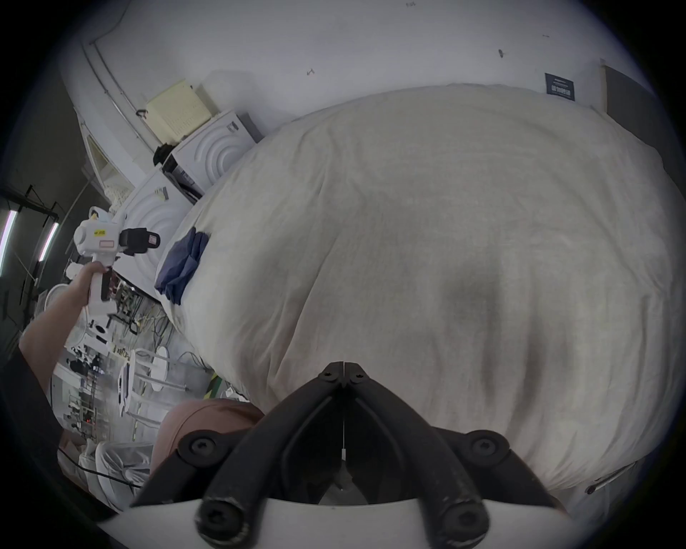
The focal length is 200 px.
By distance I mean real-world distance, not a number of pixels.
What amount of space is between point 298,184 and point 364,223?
20.8 cm

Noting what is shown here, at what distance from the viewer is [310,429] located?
5.7cm

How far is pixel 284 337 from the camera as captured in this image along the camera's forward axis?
20.5cm

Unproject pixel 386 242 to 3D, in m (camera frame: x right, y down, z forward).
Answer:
(0.047, -0.036, 0.216)

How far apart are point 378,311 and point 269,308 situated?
133mm

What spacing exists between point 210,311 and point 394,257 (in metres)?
0.294

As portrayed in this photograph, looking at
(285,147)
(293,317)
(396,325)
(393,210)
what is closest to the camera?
(396,325)

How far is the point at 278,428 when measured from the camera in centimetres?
5.1

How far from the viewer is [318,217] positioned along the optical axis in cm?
28.4

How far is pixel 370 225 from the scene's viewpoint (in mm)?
237

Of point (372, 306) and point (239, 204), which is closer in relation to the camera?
point (372, 306)

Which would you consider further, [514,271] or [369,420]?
[514,271]

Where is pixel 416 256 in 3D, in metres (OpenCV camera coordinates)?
(0.073, -0.019, 0.193)

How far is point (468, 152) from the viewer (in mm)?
237

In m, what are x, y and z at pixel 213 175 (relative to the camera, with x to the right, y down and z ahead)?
(-0.788, -0.604, 0.979)

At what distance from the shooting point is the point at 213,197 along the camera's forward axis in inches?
26.83

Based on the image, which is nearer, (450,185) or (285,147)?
(450,185)

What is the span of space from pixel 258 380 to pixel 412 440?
20.1cm

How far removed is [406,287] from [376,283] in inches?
1.19

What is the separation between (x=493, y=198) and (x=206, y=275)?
19.34 inches

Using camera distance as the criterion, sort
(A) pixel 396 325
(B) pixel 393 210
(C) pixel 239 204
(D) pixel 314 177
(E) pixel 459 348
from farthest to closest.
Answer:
(C) pixel 239 204
(D) pixel 314 177
(B) pixel 393 210
(A) pixel 396 325
(E) pixel 459 348

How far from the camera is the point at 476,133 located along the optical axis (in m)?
0.255

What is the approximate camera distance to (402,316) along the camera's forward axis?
0.554 feet
